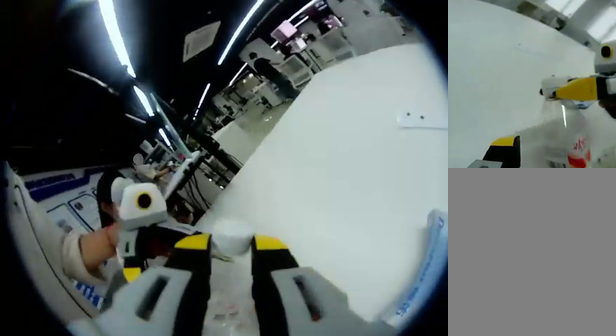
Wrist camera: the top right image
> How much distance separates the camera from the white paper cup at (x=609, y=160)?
Roughly 0.137 m.
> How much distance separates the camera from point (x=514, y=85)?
Roughly 0.269 m.
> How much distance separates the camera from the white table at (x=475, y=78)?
Roughly 0.226 m.
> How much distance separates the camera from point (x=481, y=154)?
Roughly 0.134 m.
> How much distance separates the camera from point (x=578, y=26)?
Roughly 2.649 m.
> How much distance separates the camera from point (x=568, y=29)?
Roughly 1.717 m.
